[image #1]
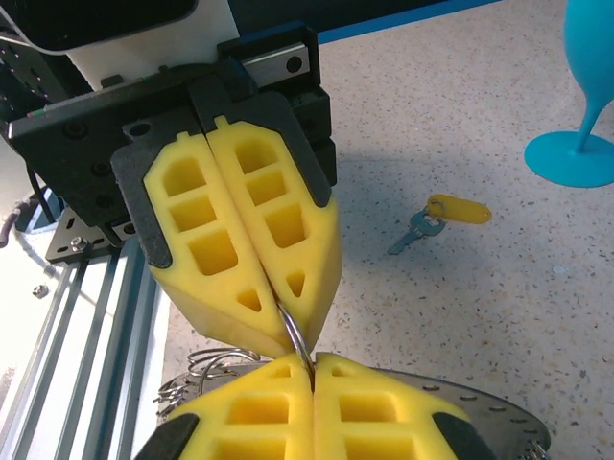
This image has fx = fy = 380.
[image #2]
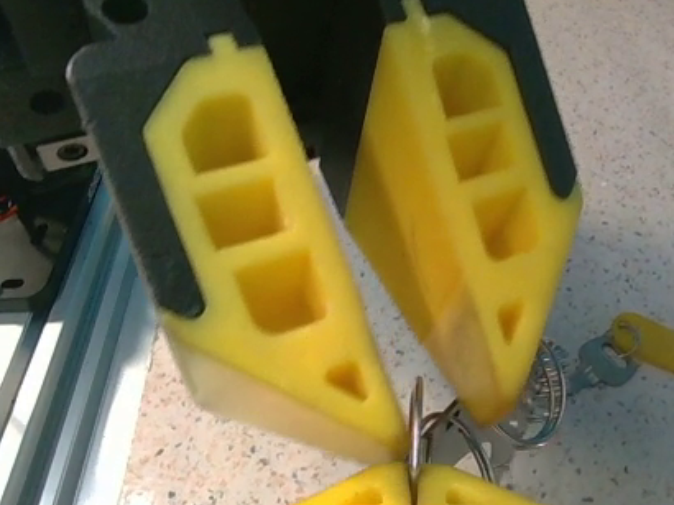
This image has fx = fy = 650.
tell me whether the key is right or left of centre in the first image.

right

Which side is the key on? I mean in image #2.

right

